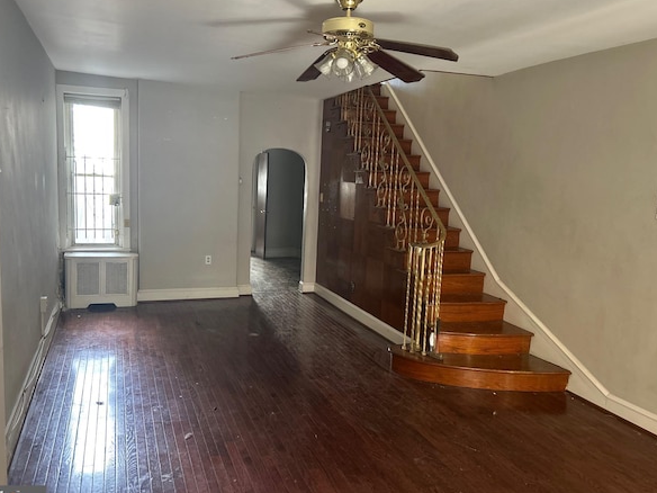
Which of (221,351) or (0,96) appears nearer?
(0,96)

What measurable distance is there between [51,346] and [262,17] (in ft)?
11.3

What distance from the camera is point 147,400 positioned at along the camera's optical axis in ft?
12.1

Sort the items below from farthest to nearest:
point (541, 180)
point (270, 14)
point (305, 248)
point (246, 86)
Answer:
point (305, 248), point (246, 86), point (541, 180), point (270, 14)

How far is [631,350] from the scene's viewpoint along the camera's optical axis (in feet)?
12.2

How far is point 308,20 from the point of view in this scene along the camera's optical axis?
3.44 metres

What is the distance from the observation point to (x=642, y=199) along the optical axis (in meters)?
3.64

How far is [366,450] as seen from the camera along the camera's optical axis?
315cm

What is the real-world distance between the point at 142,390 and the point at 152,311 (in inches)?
91.5

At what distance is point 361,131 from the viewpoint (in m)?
6.27

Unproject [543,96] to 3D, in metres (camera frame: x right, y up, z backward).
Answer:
(1.83, 1.28, -4.45)

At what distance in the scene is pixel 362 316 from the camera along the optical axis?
593 cm

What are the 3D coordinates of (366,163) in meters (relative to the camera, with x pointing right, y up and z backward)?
(0.43, 0.94, -5.88)

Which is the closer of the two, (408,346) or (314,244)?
(408,346)

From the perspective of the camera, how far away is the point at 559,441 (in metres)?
3.40

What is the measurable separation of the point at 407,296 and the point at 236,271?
9.66ft

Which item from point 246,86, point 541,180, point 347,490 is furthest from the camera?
point 246,86

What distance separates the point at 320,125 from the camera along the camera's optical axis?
23.5ft

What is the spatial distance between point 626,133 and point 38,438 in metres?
4.39

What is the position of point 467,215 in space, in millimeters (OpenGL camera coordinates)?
(1453, 324, -5458)

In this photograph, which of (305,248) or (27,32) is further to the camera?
(305,248)

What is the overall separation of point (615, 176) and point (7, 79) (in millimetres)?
4142

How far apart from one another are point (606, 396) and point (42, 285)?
15.3 feet
